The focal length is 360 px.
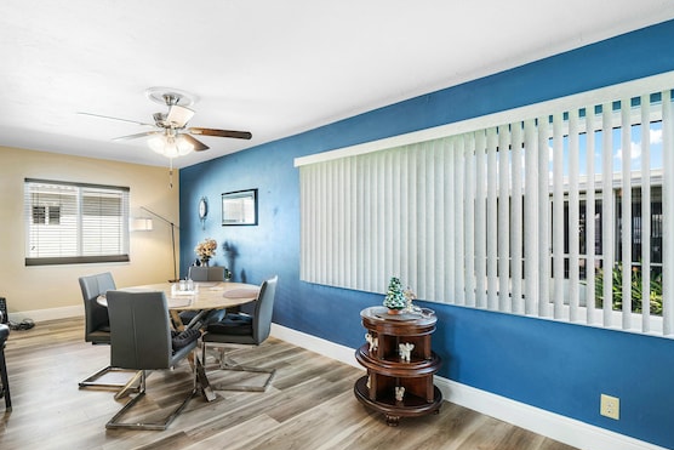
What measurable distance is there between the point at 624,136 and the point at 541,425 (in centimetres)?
176

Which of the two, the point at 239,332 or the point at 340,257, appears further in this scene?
the point at 340,257

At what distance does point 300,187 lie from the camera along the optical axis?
3964 mm

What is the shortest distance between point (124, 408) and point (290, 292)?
1989 mm

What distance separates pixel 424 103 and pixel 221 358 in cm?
279

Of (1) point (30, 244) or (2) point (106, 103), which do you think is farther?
(1) point (30, 244)

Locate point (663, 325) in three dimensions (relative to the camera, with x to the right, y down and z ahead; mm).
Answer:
(1647, 513, 1893)

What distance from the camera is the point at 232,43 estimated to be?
7.02ft

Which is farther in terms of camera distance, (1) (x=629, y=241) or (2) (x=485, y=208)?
(2) (x=485, y=208)

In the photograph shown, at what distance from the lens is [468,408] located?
259 cm

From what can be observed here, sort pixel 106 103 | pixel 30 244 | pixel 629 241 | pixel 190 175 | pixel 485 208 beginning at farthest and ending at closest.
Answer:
1. pixel 190 175
2. pixel 30 244
3. pixel 106 103
4. pixel 485 208
5. pixel 629 241

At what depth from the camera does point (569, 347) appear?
7.22 ft

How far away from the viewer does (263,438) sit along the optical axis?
2.14 m

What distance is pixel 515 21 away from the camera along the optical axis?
200 centimetres

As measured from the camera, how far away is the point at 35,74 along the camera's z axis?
2.46m

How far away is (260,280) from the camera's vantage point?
14.8ft

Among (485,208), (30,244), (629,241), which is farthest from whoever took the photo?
(30,244)

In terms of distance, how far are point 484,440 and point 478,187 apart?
162 centimetres

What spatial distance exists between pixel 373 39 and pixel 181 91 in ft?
5.20

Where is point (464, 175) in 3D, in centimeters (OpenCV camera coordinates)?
(91, -35, 265)

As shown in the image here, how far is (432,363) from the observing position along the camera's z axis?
2.45 metres

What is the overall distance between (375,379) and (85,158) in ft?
16.7

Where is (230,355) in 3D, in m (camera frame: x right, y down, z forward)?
(-1.07, 1.32, 3.55)
